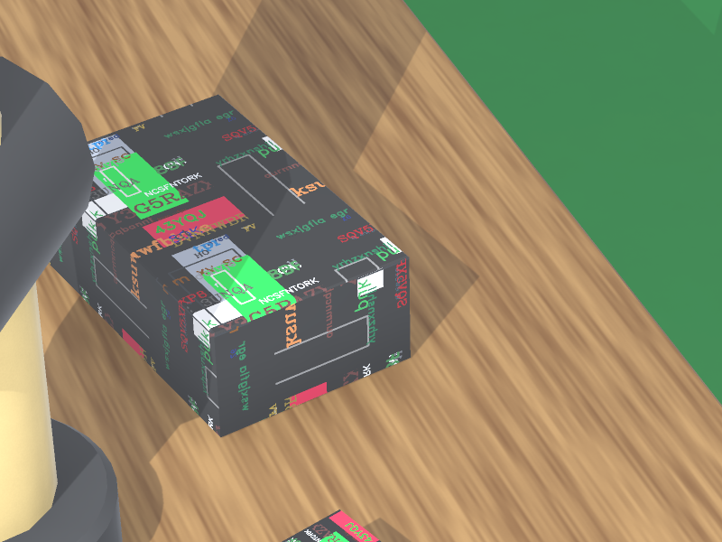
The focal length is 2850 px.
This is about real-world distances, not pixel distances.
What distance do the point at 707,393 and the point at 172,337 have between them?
0.235 m

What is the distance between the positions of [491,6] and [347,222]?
1.610m

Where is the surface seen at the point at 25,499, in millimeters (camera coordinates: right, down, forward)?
(-132, 90, 1121)

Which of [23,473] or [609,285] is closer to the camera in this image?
[23,473]

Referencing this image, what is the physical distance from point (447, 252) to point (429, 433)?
134 mm

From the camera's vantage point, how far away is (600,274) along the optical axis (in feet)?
4.334

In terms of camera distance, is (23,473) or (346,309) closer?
(23,473)

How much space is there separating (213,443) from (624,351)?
19.1 cm

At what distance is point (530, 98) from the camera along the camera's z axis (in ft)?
8.884

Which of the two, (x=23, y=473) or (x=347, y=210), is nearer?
(x=23, y=473)

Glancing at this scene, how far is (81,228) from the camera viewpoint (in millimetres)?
1284

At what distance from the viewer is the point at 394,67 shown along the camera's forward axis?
147.2cm

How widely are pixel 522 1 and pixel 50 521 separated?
178.2 cm

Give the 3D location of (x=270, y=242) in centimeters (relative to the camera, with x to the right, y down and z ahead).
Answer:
(-4.0, -1.2, 124.9)

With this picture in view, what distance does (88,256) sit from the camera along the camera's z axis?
1288mm

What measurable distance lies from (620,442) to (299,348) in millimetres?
144

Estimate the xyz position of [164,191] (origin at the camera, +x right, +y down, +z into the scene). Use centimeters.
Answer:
(-8.8, -3.6, 128.2)

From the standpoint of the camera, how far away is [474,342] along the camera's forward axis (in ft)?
4.202

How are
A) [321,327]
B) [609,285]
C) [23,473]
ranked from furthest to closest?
[609,285] → [321,327] → [23,473]

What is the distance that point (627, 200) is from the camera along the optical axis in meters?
2.565

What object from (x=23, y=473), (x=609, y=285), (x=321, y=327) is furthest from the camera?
(x=609, y=285)

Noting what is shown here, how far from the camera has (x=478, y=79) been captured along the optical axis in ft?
8.975

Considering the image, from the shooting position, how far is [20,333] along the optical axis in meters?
1.082
